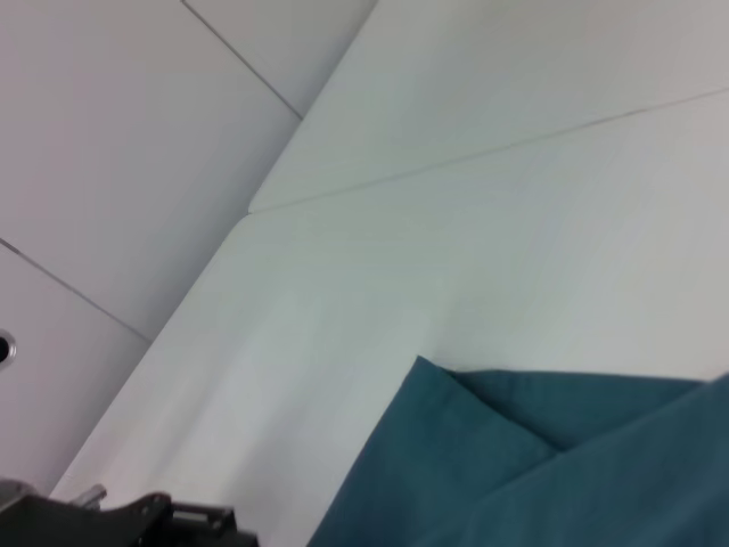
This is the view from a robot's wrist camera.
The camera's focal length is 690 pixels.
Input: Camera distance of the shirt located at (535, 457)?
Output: 341 millimeters
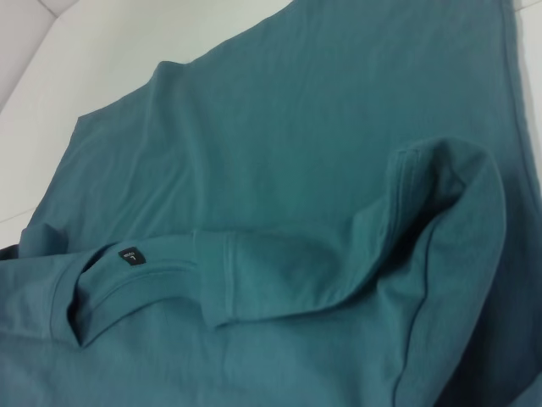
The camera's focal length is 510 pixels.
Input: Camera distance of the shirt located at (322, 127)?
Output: 374 millimeters
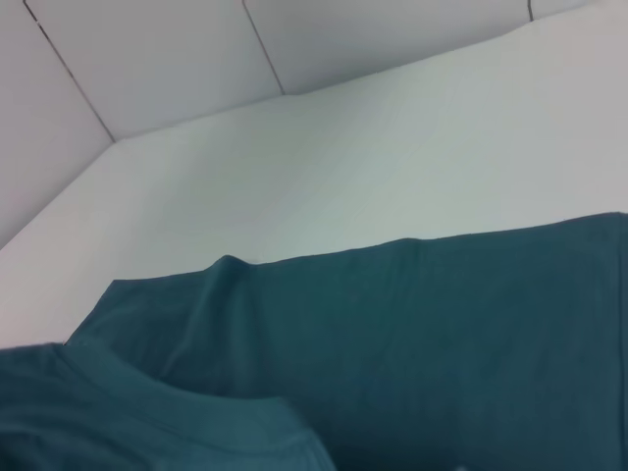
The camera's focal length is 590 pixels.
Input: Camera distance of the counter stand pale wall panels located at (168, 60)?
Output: 1007 millimeters
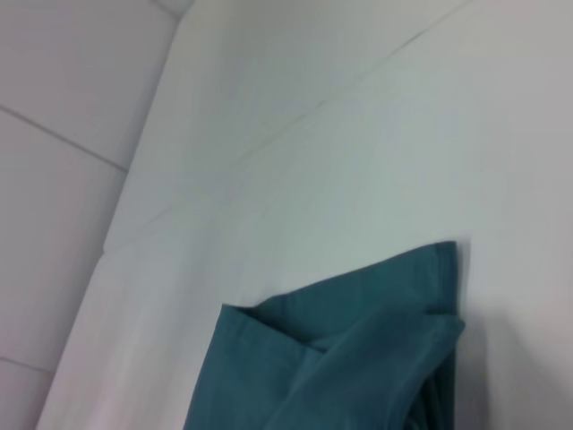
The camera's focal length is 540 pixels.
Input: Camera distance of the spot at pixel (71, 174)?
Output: 1016 millimeters
